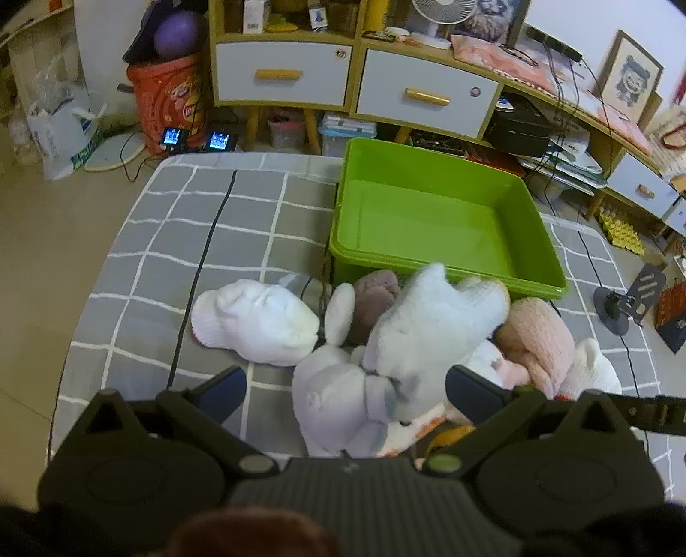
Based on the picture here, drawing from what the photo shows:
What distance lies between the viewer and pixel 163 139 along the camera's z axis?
0.753m

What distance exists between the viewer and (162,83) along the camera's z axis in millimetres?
687

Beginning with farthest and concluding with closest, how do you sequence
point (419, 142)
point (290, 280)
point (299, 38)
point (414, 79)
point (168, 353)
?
1. point (419, 142)
2. point (414, 79)
3. point (299, 38)
4. point (290, 280)
5. point (168, 353)

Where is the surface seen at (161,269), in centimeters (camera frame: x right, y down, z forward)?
(-19.7, -2.7, 29.2)

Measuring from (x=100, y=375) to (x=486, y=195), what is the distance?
0.520 m

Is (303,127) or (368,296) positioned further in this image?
(303,127)

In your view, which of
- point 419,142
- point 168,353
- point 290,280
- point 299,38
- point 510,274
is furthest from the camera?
point 419,142

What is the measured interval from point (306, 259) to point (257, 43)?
69.1 centimetres

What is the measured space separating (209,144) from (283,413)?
2.627 feet

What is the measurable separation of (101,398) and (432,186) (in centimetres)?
44.0

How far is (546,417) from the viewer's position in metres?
0.076

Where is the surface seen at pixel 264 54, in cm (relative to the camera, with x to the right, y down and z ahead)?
(-22.2, -62.2, 63.2)

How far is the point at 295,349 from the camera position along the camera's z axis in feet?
0.802

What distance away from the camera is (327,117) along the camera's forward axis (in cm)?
81.7

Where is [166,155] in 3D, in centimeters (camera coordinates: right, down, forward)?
(-59.8, -45.4, 84.3)

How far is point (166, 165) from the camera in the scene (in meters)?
0.403

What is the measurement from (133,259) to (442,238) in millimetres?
367

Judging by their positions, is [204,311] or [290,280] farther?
[290,280]

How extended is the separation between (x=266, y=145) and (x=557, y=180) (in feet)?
3.392

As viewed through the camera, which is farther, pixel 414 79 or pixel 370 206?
pixel 414 79

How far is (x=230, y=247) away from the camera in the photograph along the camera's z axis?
324 millimetres

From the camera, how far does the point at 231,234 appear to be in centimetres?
33.5

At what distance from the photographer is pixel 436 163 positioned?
0.396 m
